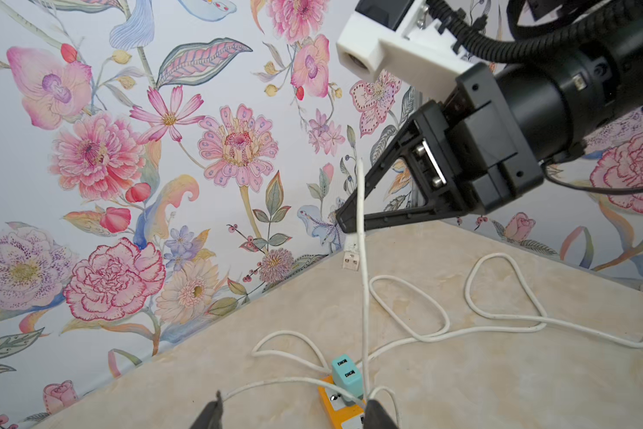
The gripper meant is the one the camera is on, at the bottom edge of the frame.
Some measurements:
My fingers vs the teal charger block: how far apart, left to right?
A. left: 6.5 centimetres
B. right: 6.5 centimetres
B
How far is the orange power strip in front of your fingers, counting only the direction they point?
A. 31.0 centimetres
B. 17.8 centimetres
B
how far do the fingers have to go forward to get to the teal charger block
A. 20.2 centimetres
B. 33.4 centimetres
A
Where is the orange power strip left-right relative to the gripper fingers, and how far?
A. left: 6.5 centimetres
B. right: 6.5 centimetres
B
